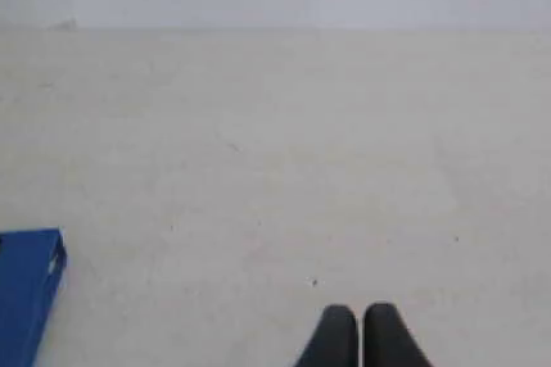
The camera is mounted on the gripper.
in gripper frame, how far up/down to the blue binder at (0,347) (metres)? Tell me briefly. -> You'd move 0.117 m down.
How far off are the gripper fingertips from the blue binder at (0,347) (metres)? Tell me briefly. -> Around 0.273 m to the blue binder at (0,347).
